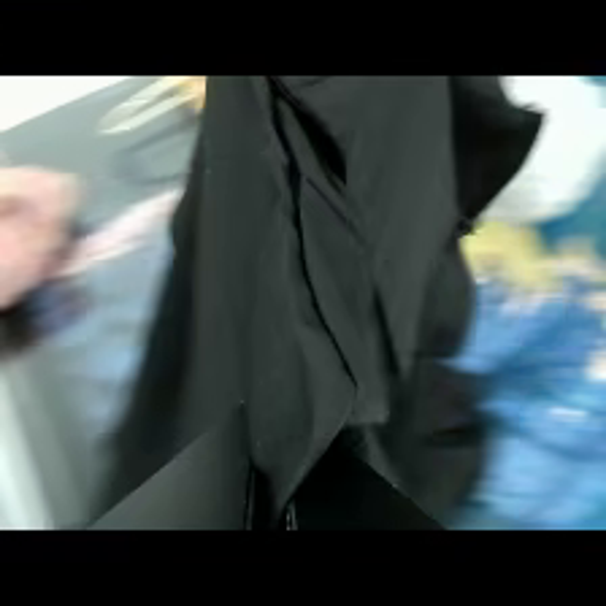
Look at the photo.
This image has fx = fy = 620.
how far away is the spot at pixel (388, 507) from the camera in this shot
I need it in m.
about 0.148 m
